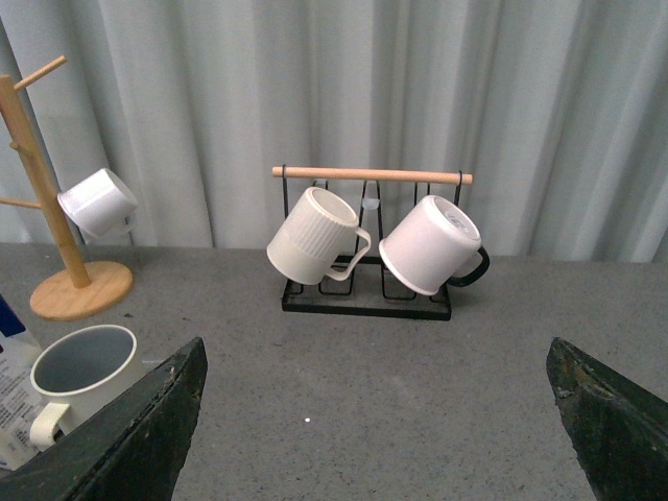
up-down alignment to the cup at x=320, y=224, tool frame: 13.9 cm down
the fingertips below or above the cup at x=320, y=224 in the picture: below
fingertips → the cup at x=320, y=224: 38.1 cm
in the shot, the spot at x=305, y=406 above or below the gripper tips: below
